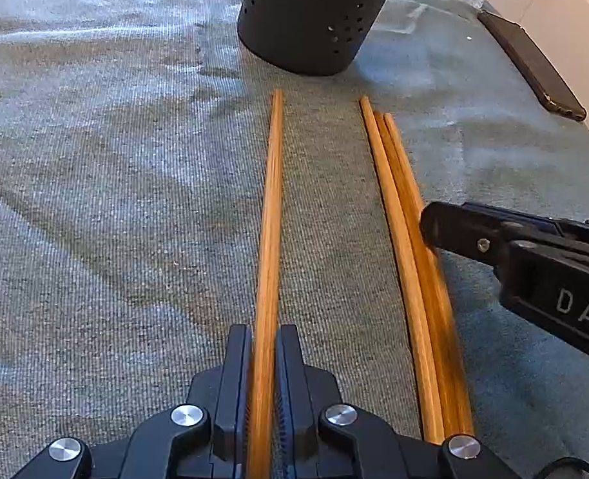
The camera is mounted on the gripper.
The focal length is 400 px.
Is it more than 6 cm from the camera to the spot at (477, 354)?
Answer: Yep
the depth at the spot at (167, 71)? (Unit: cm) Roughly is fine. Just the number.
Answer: 18
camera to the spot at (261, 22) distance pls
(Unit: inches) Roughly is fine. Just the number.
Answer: 7
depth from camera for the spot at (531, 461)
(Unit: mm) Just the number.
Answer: 135
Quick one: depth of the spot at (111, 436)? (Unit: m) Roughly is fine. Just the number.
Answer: 0.10
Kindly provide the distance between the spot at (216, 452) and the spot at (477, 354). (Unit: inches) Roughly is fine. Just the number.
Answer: 5
